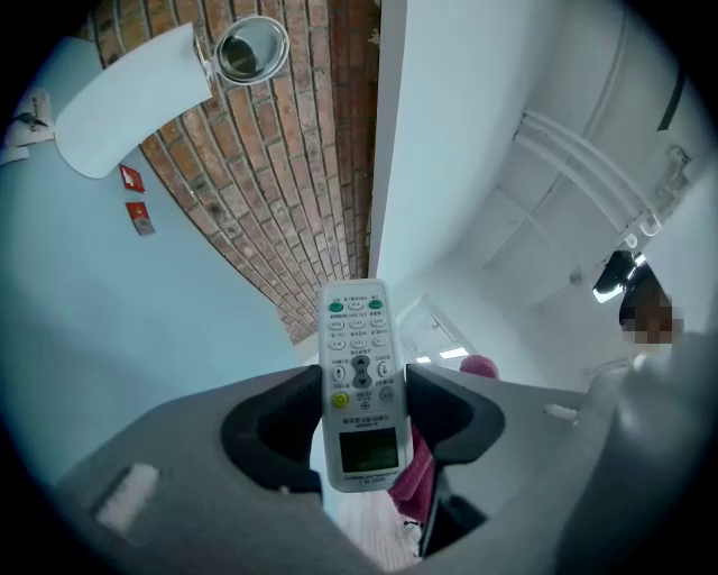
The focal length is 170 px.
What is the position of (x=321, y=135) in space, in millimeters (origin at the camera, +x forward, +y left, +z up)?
(430, 134, 469)

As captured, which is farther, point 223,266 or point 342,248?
point 342,248

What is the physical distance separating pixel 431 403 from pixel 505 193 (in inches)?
98.62

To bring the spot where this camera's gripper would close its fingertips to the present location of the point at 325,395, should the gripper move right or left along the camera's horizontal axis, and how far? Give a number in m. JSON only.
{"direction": "left", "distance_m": 0.028}

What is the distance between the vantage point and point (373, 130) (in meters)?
0.505

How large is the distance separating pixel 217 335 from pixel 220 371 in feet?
0.290

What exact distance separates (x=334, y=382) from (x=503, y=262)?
296.2cm

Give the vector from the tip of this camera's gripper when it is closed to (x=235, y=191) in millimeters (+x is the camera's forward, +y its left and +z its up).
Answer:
(289, 394, 326)

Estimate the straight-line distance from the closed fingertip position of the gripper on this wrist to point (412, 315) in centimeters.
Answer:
375.5

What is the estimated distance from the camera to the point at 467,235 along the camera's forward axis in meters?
2.320

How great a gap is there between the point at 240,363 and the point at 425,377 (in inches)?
16.85

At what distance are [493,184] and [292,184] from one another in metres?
2.001

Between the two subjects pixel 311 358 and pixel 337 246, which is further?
pixel 311 358

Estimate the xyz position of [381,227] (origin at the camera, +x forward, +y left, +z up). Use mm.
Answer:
(804, -92, 269)

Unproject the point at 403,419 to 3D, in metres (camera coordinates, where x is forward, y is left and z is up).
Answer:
(0.073, -0.021, -0.072)

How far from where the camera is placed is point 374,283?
0.103 metres

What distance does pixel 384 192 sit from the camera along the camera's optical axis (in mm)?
643

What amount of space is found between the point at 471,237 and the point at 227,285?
9.459ft

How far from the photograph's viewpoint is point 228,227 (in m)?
0.460

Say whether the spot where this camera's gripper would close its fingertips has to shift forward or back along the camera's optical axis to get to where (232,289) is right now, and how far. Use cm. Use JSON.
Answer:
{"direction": "forward", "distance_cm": 37.8}

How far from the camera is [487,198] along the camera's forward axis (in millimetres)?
1606

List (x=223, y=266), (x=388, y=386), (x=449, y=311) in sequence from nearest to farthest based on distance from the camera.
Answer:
1. (x=388, y=386)
2. (x=223, y=266)
3. (x=449, y=311)

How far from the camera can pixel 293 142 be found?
1.310 feet

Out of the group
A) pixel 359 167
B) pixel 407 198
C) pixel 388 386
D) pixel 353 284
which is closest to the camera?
pixel 388 386

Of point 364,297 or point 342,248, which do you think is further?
point 342,248

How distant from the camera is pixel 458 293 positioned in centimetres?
211.2

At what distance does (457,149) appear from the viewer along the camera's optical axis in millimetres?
655
